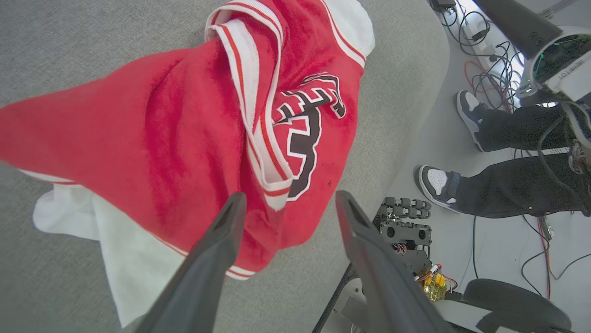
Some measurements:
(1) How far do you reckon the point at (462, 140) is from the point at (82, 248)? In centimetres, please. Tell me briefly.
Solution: Best guess: 146.3 cm.
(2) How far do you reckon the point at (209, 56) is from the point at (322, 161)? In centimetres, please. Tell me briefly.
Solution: Best guess: 11.3 cm.
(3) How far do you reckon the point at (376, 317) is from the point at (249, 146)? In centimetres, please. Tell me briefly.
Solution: Best guess: 10.6 cm.
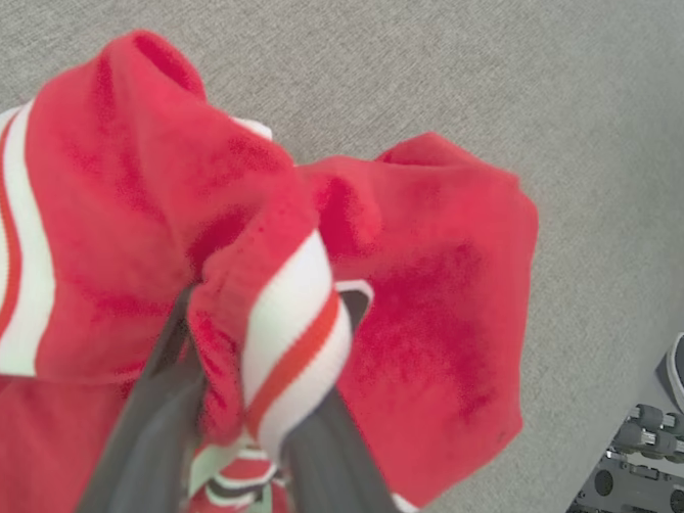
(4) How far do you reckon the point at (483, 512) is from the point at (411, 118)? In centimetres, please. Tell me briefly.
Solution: Best guess: 17.6 cm.
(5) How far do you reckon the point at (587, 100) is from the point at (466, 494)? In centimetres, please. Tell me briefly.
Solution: Best guess: 21.2 cm.
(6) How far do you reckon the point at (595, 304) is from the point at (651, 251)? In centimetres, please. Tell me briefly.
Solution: Best guess: 5.7 cm.
